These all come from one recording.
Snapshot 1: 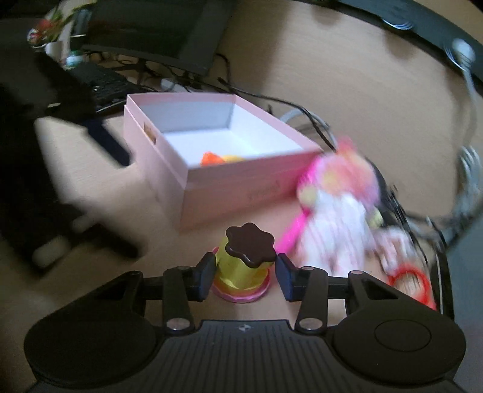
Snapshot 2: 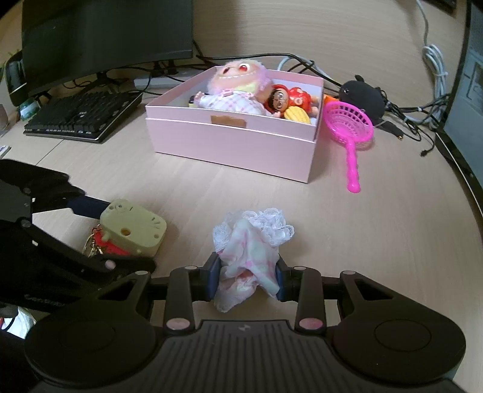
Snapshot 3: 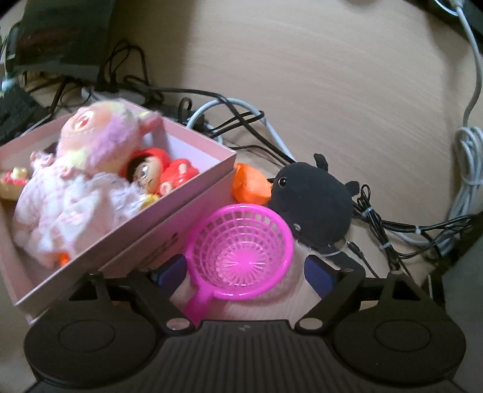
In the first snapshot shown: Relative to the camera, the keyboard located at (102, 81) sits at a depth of 35.6 centimeters.
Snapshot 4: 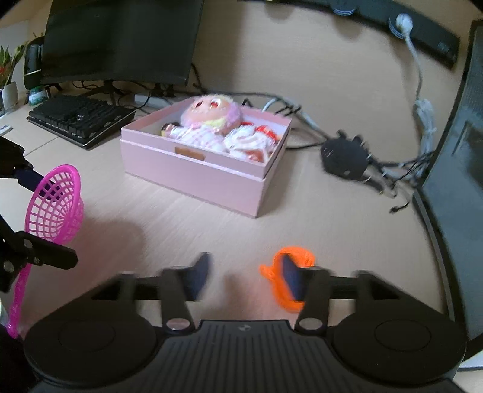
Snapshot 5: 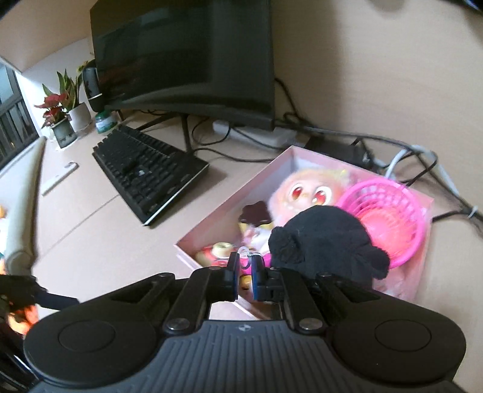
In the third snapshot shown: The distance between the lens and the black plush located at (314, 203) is 19.3 centimeters.
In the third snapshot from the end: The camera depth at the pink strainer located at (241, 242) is 14.6 centimeters.
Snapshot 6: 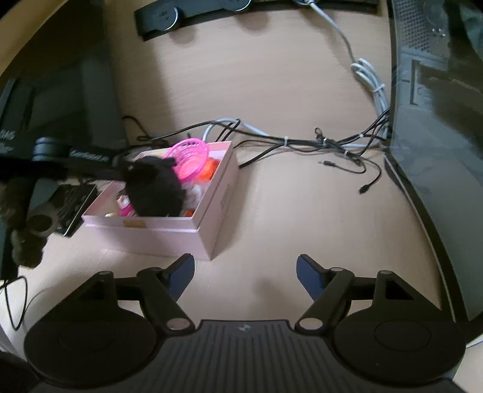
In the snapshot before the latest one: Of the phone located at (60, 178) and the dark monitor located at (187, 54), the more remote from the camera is the phone.
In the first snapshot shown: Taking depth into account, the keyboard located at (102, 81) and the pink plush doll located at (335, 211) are 50.2 centimeters apart.
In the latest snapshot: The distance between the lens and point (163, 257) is 28.0 centimeters.
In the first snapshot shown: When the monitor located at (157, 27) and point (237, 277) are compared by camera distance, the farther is the monitor located at (157, 27).
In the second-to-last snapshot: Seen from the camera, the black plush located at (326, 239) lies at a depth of 11.7 centimeters.
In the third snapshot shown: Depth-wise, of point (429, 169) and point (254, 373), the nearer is point (254, 373).
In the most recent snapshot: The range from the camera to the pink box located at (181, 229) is 24.0 centimeters.
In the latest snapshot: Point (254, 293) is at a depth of 22.5 centimeters.
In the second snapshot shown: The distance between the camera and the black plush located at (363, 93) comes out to 31.0 centimeters.
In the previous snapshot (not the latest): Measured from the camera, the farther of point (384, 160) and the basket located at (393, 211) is point (384, 160).
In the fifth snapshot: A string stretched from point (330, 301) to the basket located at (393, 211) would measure 14.1 centimeters.
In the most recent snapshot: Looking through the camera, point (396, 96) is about 27.4 centimeters away.
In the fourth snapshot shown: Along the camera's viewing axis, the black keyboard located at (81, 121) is 33.4 centimeters out.
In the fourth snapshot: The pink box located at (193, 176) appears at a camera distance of 25.1 centimeters.
